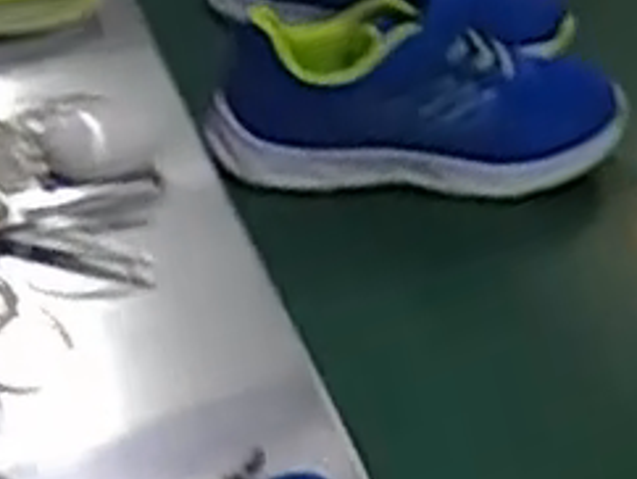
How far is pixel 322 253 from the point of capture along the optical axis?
0.834 metres

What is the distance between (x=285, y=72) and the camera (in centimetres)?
81.8

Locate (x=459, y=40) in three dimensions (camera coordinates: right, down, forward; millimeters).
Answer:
(71, -101, 822)

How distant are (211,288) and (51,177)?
11.9 centimetres

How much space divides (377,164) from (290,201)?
0.157 ft

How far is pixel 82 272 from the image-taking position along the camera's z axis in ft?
2.308

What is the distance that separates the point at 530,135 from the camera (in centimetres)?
83.4

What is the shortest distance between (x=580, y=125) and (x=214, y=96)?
0.623 feet

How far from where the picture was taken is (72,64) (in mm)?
850

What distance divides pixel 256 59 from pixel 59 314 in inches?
8.12

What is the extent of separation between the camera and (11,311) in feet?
2.185

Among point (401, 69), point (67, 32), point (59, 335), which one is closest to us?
point (59, 335)

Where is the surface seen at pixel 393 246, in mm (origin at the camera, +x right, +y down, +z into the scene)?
(38, 3, 834)

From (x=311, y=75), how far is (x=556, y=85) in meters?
0.137

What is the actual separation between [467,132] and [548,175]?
0.052 metres

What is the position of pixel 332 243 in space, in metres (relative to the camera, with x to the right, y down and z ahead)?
(0.007, 0.002, 0.833)

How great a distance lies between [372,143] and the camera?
813mm

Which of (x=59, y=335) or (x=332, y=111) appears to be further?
(x=332, y=111)

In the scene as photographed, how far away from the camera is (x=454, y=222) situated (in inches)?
32.77

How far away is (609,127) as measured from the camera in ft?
2.779

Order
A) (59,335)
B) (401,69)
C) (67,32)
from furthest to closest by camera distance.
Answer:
(67,32)
(401,69)
(59,335)

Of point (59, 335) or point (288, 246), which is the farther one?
point (288, 246)

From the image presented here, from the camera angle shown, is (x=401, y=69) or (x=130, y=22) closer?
(x=401, y=69)
